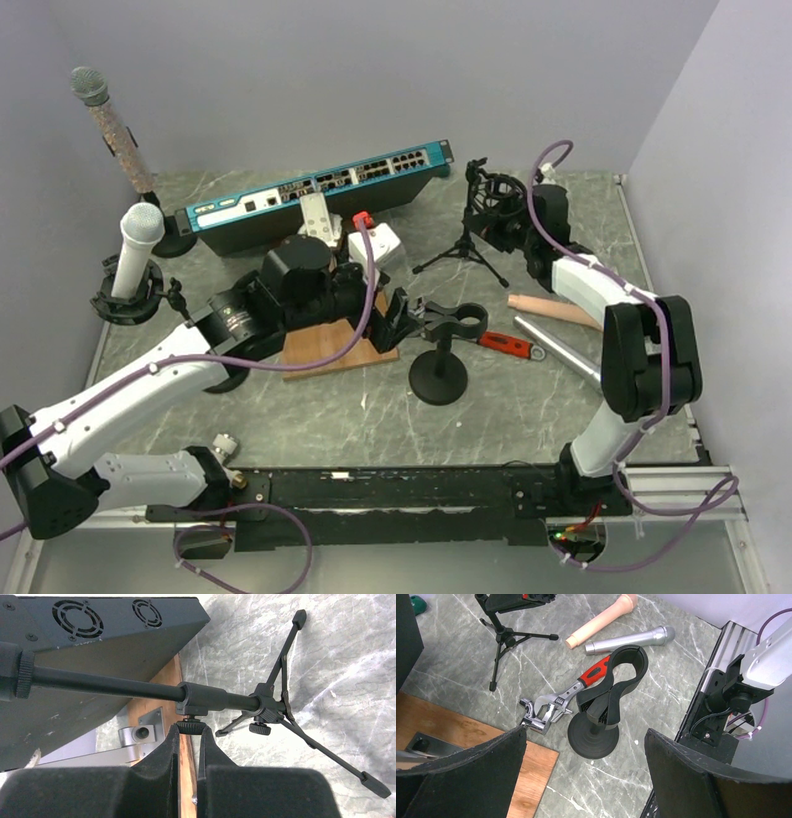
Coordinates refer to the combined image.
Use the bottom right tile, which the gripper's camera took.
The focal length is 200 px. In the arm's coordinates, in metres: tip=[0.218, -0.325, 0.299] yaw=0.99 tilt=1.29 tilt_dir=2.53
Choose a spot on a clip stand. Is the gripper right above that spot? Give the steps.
Clip stand: pixel (612, 685)
Going straight down, the gripper lands at: (575, 769)
Gap right in the image ≈ 0.030 m
Gap up in the image ≈ 0.064 m
Image right, in the arm's axes = (cos(yaw), sin(yaw)) = (cos(0.99), sin(0.99)) = (0.549, 0.836)
Image up, in the arm's axes = (-sin(yaw), cos(yaw)) = (-0.836, 0.549)
Move = gap right · image right + gap up · image up = 0.030 · (0.549, 0.836) + 0.064 · (-0.836, 0.549) = (-0.037, 0.060) m
Goal = tip + move = (0.218, -0.325) + (-0.037, 0.060) = (0.181, -0.265) m
Distance to move = √((-0.037)² + 0.060²) = 0.070 m
Lined up (within 0.02 m)? 0.070 ≥ 0.02, so no
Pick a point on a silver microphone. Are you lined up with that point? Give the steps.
Silver microphone: pixel (629, 638)
Going straight down, the gripper lands at: (575, 769)
Gap right in the image ≈ 0.118 m
Gap up in the image ≈ 0.310 m
Image right, in the arm's axes = (cos(yaw), sin(yaw)) = (cos(0.99), sin(0.99)) = (0.549, 0.836)
Image up, in the arm's axes = (-sin(yaw), cos(yaw)) = (-0.836, 0.549)
Move = gap right · image right + gap up · image up = 0.118 · (0.549, 0.836) + 0.310 · (-0.836, 0.549) = (-0.194, 0.269) m
Goal = tip + move = (0.218, -0.325) + (-0.194, 0.269) = (0.024, -0.056) m
Distance to move = √((-0.194)² + 0.269²) = 0.332 m
Lined up (within 0.02 m)? 0.332 ≥ 0.02, so no
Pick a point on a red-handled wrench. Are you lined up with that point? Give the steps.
Red-handled wrench: pixel (566, 695)
Going straight down, the gripper lands at: (575, 769)
Gap right in the image ≈ -0.026 m
Gap up in the image ≈ 0.155 m
Image right, in the arm's axes = (cos(yaw), sin(yaw)) = (cos(0.99), sin(0.99)) = (0.549, 0.836)
Image up, in the arm's axes = (-sin(yaw), cos(yaw)) = (-0.836, 0.549)
Move = gap right · image right + gap up · image up = -0.026 · (0.549, 0.836) + 0.155 · (-0.836, 0.549) = (-0.144, 0.063) m
Goal = tip + move = (0.218, -0.325) + (-0.144, 0.063) = (0.074, -0.262) m
Distance to move = √((-0.144)² + 0.063²) = 0.157 m
Lined up (within 0.02 m)? 0.157 ≥ 0.02, so no
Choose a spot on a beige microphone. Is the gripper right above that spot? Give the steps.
Beige microphone: pixel (601, 619)
Going straight down, the gripper lands at: (575, 769)
Gap right in the image ≈ 0.048 m
Gap up in the image ≈ 0.362 m
Image right, in the arm's axes = (cos(yaw), sin(yaw)) = (cos(0.99), sin(0.99)) = (0.549, 0.836)
Image up, in the arm's axes = (-sin(yaw), cos(yaw)) = (-0.836, 0.549)
Move = gap right · image right + gap up · image up = 0.048 · (0.549, 0.836) + 0.362 · (-0.836, 0.549) = (-0.276, 0.239) m
Goal = tip + move = (0.218, -0.325) + (-0.276, 0.239) = (-0.058, -0.086) m
Distance to move = √((-0.276)² + 0.239²) = 0.365 m
Lined up (within 0.02 m)? 0.365 ≥ 0.02, so no
